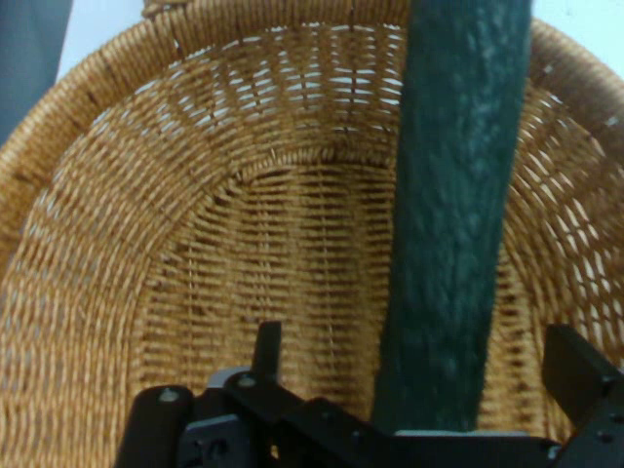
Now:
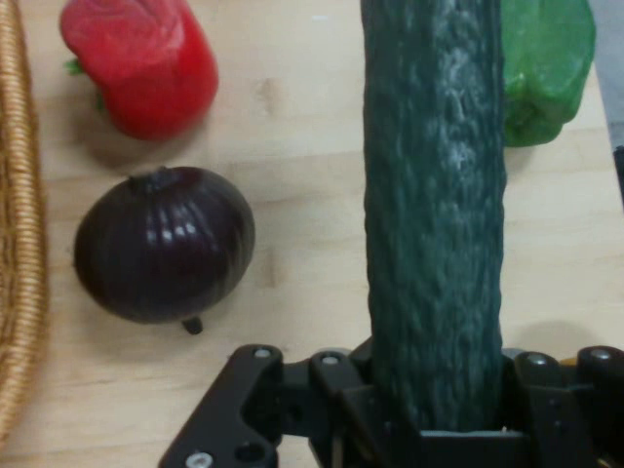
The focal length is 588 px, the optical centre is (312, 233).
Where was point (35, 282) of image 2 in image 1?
out of view
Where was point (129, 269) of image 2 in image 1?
out of view
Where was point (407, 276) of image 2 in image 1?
moved
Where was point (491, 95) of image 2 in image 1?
moved
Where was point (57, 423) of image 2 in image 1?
out of view
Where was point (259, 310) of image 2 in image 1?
out of view
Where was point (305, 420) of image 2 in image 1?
moved
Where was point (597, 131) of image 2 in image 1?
out of view
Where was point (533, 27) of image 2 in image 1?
out of view
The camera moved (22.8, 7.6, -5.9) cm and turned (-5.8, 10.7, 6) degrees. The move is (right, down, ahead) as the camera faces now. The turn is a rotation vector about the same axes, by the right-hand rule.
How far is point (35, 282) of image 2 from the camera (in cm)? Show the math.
In image 1: out of view, so can't triangulate
Depth by eye ≈ 25.1 cm
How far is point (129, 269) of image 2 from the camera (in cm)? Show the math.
In image 1: out of view, so can't triangulate
Depth by eye ≈ 24.8 cm
